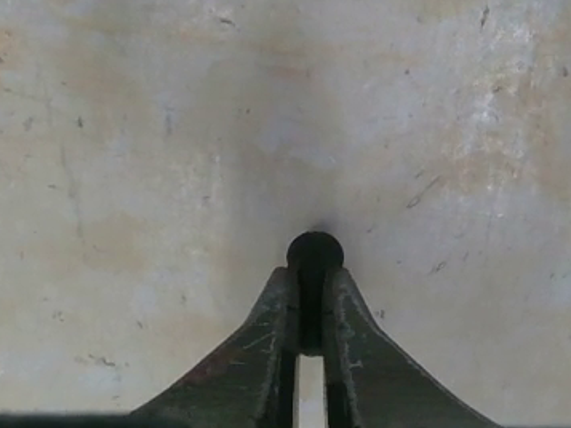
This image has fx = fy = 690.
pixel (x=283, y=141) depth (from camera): 15.2 cm.
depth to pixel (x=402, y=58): 14.5 cm.
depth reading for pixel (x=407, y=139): 15.1 cm.
